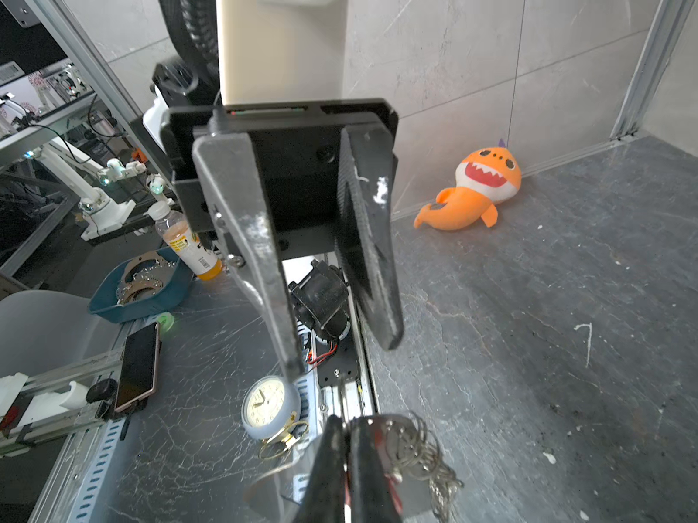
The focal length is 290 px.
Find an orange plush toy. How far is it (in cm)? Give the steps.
Pixel: (488, 175)
Opposite edges: (456, 181), (497, 215)
Size in pixels = √((497 - 456)² + (215 - 181)²) = 53 px
Actual size ≈ 10.5 cm
Distance = focal length × actual size / size in pixels = 290 × 10.5 / 53 = 57.5 cm
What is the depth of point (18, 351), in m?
0.758
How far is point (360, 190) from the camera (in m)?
0.111
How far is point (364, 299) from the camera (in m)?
0.118
